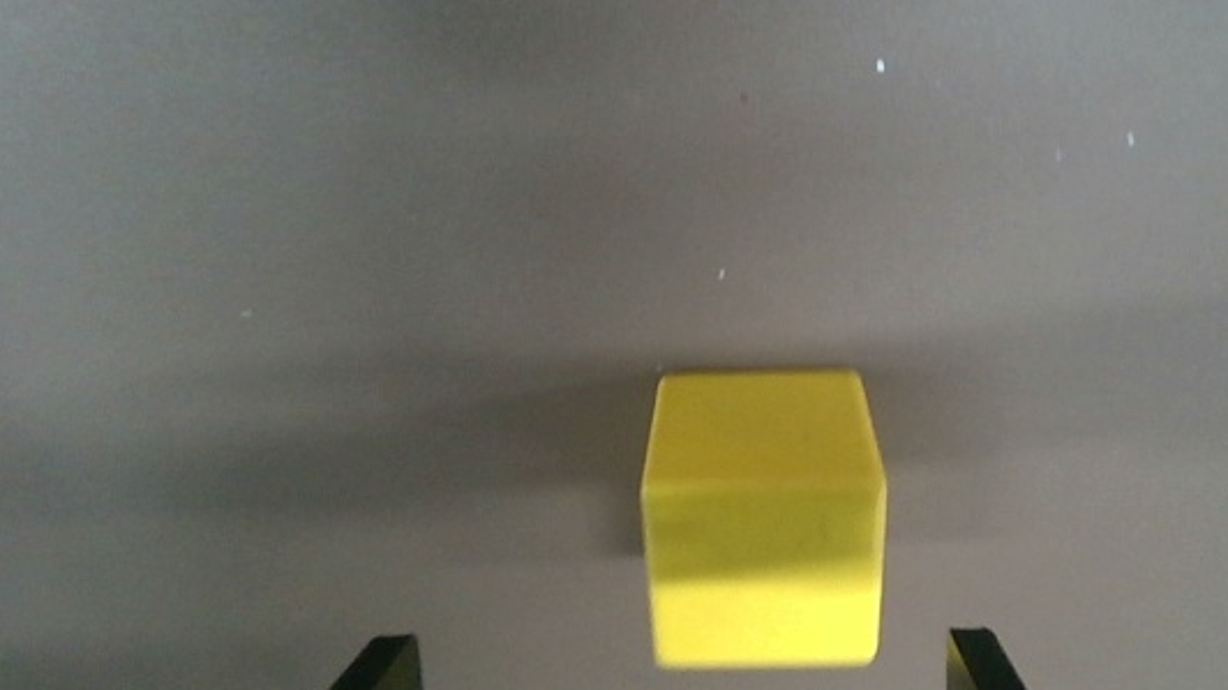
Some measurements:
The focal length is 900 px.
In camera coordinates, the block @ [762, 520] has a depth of 18.4 centimeters.
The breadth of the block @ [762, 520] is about 5.0 centimeters.
